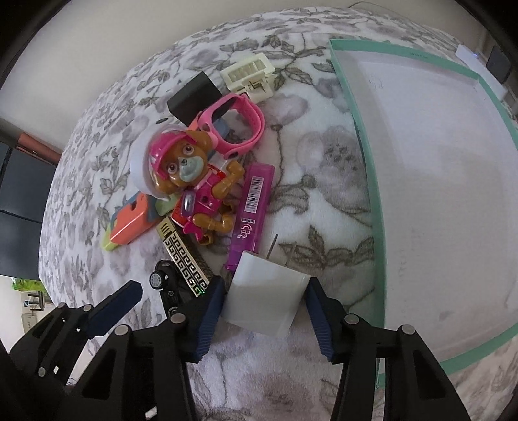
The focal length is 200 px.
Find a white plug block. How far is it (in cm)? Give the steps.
Pixel: (265, 294)
Endpoints: (231, 284), (297, 309)
Apparent span = √((297 - 231)² + (309 - 284)²) = 71 px
Real span ≈ 4.0 cm
Distance from the camera = focal length · real span / apparent span = 200 · 4.0 / 71 = 11.3 cm
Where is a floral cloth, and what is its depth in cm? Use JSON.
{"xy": [251, 376], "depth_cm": 12.2}
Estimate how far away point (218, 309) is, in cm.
10.3
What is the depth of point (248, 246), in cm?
13.4
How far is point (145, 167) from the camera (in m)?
0.111
